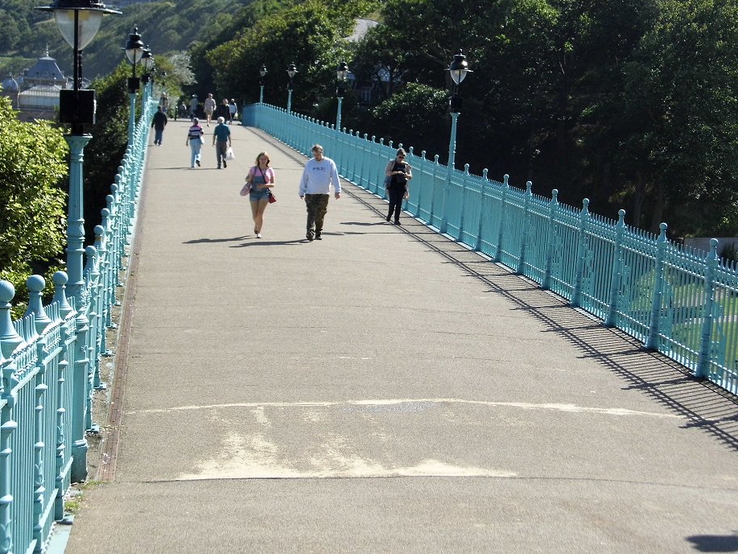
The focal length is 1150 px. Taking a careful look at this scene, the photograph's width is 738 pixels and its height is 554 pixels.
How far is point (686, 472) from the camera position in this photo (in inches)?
327

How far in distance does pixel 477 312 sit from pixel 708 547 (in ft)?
24.4

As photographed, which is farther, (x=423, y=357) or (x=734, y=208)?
(x=734, y=208)

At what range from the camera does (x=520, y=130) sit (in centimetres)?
6125

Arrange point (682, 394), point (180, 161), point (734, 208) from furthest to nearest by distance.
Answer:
point (734, 208) → point (180, 161) → point (682, 394)

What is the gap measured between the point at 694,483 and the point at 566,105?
5475 cm

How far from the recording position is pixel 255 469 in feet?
25.6

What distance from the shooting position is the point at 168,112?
69.7m

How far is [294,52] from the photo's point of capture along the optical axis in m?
77.5

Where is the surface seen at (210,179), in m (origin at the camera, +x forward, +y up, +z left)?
(31.05, 2.65, 4.31)

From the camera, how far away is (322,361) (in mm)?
10930

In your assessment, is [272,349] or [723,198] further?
[723,198]

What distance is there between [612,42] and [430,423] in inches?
2105

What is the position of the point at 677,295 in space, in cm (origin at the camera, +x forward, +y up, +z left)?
(1187, -19, -318)

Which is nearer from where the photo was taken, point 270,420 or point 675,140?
point 270,420

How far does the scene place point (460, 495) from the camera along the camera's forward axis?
7.32 meters

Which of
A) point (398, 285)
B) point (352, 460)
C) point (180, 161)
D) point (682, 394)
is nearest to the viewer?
point (352, 460)

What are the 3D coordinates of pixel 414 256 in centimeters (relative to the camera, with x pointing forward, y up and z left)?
(1842, 33, -72)

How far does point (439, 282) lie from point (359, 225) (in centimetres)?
653

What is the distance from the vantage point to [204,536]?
6.37 meters

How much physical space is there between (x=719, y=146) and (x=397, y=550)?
47.0 metres

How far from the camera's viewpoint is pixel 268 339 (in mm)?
11713

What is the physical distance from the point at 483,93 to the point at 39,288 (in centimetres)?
5704
